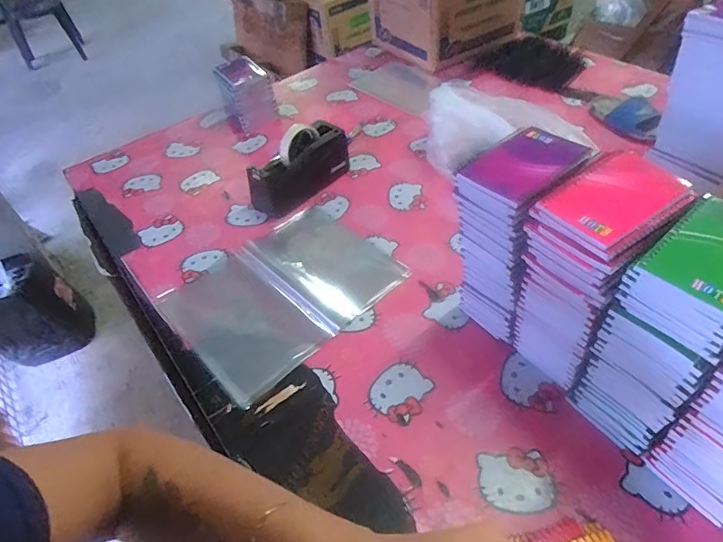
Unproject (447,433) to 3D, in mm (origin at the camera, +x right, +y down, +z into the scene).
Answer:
(105, 197, 584)

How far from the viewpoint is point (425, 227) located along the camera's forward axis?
33.46 inches

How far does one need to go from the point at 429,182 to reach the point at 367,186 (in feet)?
0.416

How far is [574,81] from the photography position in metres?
1.149

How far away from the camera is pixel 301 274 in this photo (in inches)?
31.69

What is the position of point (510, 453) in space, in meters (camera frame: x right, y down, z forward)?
(0.174, 0.214, 0.561)

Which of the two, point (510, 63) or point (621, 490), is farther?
point (510, 63)

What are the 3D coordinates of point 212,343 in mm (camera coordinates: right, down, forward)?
(-223, 109, 725)

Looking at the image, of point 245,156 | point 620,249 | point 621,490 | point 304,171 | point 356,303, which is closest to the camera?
point 620,249

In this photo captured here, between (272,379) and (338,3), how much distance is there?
244.3 centimetres

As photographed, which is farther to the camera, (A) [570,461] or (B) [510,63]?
(B) [510,63]

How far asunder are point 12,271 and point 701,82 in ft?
6.889

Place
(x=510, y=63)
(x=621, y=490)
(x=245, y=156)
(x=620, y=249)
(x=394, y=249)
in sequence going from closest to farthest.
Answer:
(x=620, y=249), (x=621, y=490), (x=394, y=249), (x=245, y=156), (x=510, y=63)

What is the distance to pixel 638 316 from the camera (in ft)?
1.436

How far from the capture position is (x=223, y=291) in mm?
792

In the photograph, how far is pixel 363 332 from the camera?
0.704m

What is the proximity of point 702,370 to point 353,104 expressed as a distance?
1.035 m

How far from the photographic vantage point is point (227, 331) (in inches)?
29.08

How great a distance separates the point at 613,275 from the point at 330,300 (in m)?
0.422

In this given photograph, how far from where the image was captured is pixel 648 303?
0.417 meters

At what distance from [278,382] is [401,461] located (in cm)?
19.9

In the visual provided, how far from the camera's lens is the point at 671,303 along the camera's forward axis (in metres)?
0.398

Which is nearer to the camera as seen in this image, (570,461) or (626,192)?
(626,192)
